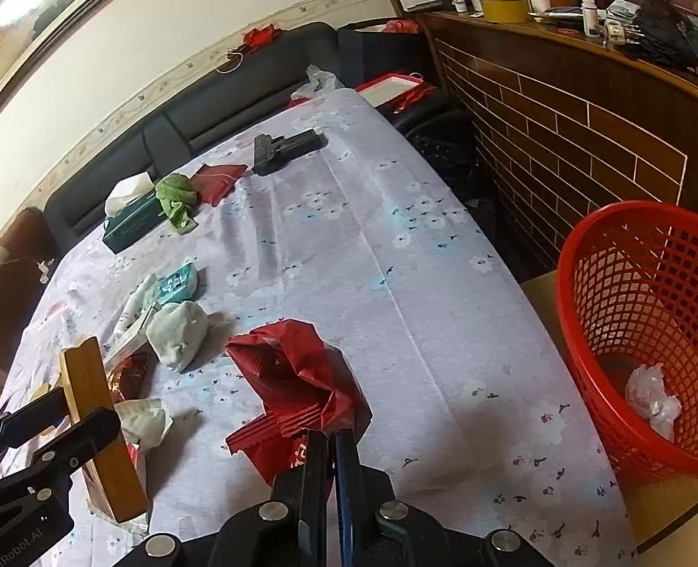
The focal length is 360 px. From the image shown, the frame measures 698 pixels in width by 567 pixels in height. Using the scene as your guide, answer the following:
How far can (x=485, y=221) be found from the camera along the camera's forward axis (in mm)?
1017

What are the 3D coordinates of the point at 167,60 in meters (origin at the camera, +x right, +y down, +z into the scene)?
(-0.844, -1.149, 1.376)

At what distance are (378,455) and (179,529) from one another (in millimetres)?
163

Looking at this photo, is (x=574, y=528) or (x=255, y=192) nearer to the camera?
(x=574, y=528)

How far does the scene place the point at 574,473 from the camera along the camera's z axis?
0.151 metres

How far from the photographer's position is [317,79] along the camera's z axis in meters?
1.272

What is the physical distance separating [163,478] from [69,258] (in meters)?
0.826

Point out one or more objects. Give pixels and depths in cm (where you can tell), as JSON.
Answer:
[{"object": "crumpled red wrapper", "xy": [301, 385], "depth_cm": 12.6}, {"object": "crumpled white wad", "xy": [651, 397]}, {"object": "red mesh basket", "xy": [684, 338]}]

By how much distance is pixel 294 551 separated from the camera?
2.39 inches

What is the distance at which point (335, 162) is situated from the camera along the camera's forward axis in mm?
470

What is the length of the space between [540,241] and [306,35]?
4.067 feet

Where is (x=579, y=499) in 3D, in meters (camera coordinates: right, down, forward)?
(0.129, 0.108, 0.139)

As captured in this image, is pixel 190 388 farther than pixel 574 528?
Yes

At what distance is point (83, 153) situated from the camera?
1.516m

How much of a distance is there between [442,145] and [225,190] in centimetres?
72.9

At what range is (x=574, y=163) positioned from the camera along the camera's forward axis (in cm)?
59.1

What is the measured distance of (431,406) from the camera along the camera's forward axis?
210mm

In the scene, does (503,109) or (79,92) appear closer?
(503,109)
